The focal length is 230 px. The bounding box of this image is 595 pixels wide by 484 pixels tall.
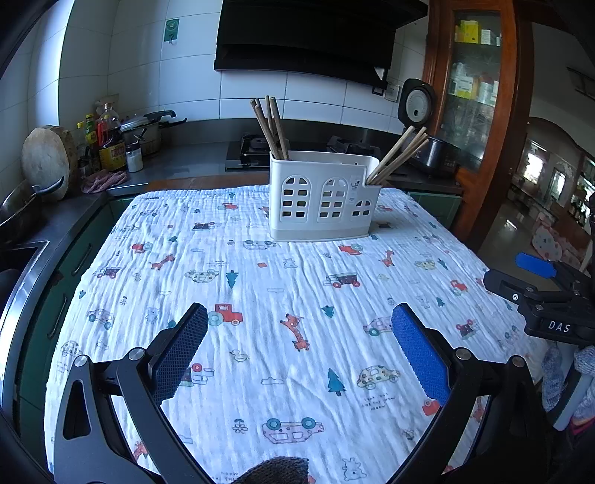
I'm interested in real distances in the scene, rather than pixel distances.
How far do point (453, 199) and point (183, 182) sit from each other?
1156 millimetres

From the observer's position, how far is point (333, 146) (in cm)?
104.6

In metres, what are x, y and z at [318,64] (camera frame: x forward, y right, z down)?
(0.888, 0.091, -0.872)

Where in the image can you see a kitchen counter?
(67, 218)

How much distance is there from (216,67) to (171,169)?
1.822 ft

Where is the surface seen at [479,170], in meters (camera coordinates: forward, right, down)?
(0.857, 0.907, -0.356)

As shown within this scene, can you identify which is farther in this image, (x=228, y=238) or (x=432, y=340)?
(x=228, y=238)

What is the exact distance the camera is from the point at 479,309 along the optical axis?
0.952 ft

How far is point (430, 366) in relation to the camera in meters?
0.068

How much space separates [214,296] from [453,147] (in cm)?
120.4

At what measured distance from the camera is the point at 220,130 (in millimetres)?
1017

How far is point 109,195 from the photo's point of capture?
1.869 feet

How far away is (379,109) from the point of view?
3.769 ft

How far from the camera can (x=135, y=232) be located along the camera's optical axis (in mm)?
375

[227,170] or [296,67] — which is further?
[296,67]

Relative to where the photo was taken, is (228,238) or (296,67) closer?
(228,238)

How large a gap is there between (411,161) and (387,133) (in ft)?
1.056

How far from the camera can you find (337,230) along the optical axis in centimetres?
40.9
